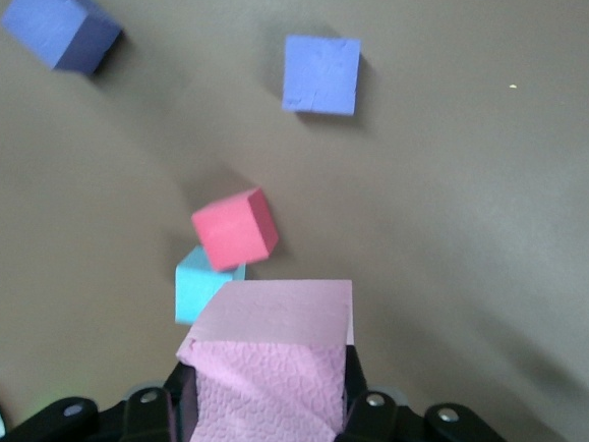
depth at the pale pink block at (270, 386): 13.2 centimetres
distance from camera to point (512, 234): 40.4 centimetres
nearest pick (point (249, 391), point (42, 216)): Point (249, 391)
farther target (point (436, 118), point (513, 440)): Point (513, 440)
